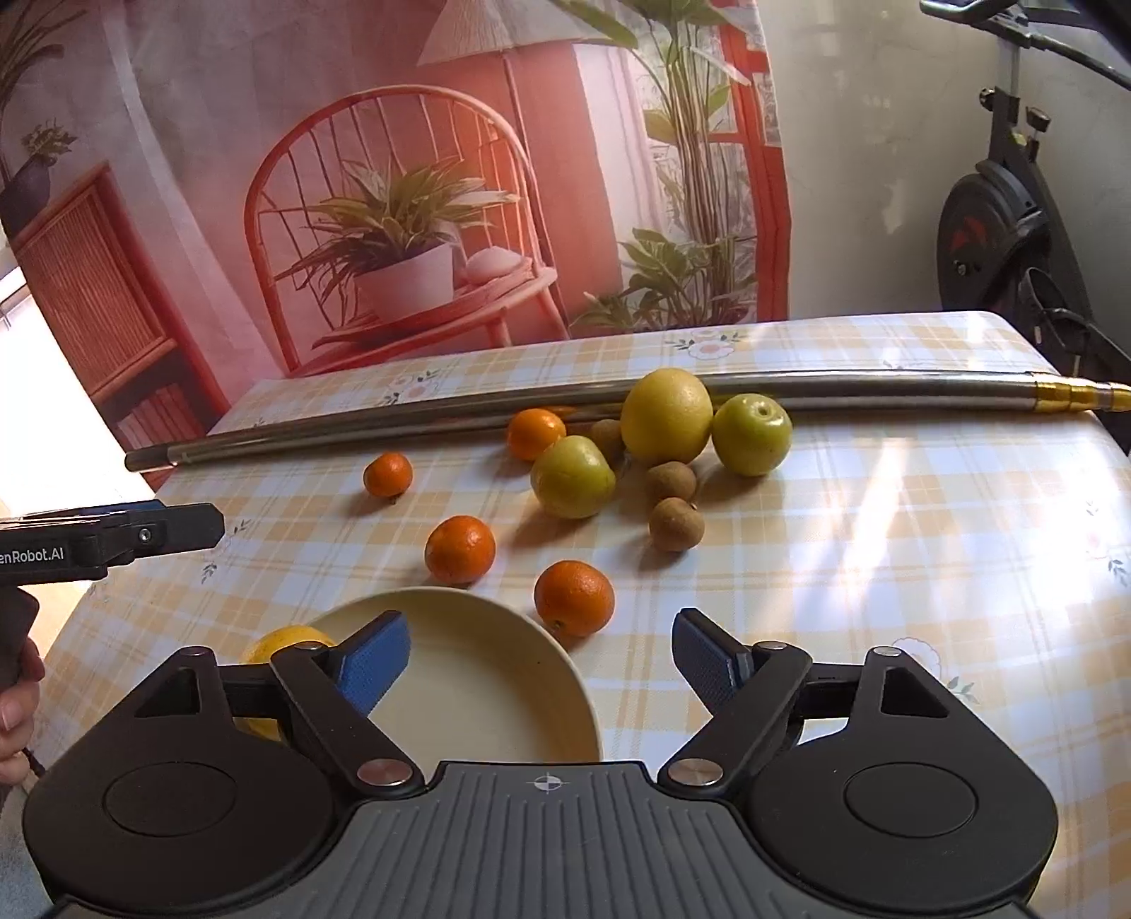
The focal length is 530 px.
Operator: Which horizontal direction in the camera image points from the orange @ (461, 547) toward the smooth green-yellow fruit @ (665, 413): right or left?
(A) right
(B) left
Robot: (A) right
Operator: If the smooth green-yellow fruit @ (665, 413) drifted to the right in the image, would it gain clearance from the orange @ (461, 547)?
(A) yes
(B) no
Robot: (A) yes
